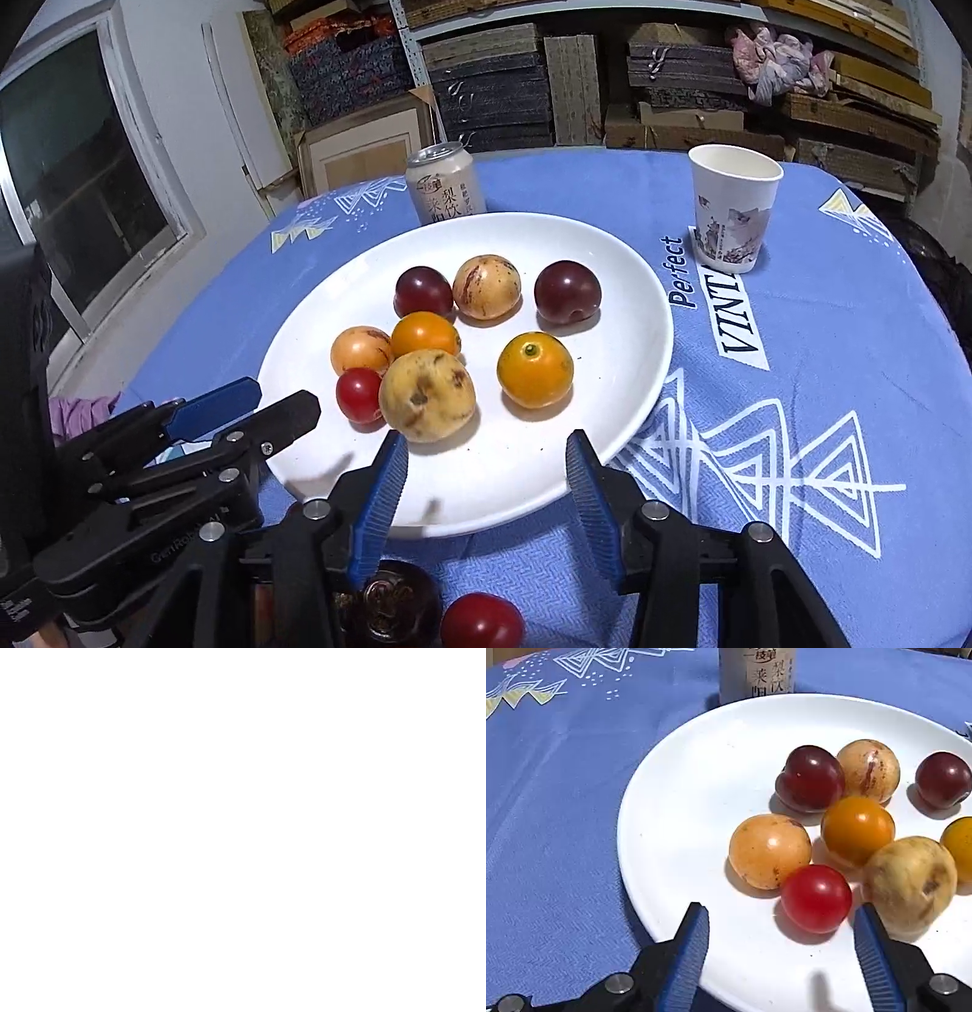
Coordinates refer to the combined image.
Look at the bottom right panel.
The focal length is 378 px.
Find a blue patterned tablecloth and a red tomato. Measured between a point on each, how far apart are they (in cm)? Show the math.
Blue patterned tablecloth: at (511, 815), depth: about 22.0 cm
Red tomato: at (817, 898), depth: about 15.8 cm
Difference across the image: about 21.1 cm
Depth difference = 22.0 - 15.8 = 6.2 cm
Total distance = sqrt(difference across the image^2 + depth difference^2) = sqrt(21.1^2 + 6.2^2) = 22.0 cm
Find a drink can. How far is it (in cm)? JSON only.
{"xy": [757, 659], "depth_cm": 27.0}
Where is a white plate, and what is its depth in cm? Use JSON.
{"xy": [695, 809], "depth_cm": 22.1}
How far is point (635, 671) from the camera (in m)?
0.37
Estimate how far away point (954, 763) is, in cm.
22.5
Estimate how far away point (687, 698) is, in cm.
33.6
